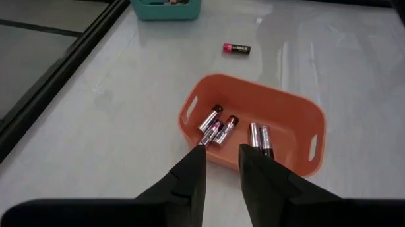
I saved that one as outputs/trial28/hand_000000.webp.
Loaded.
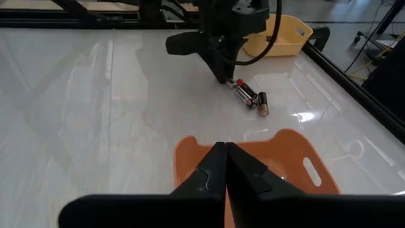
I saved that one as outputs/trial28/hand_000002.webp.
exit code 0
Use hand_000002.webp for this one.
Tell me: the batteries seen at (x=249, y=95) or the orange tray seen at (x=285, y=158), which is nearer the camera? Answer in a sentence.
Comparing the batteries seen at (x=249, y=95) with the orange tray seen at (x=285, y=158), the nearer to the camera is the orange tray.
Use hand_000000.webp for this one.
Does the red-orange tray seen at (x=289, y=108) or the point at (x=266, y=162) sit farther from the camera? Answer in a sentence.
Of the red-orange tray seen at (x=289, y=108) and the point at (x=266, y=162), the one farther from the camera is the red-orange tray seen at (x=289, y=108).
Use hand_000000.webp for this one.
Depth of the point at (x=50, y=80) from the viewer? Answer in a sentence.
The point at (x=50, y=80) has a depth from the camera of 13.2 inches.
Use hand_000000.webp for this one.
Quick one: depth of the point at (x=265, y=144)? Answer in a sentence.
The z-distance from the camera to the point at (x=265, y=144) is 10.6 inches.
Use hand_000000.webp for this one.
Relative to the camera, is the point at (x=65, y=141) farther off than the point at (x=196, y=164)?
yes
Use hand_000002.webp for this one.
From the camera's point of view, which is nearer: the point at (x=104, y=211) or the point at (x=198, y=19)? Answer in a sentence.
Measured from the camera, the closer of the point at (x=104, y=211) and the point at (x=198, y=19) is the point at (x=104, y=211).
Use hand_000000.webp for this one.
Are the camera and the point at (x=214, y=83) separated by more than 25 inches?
no
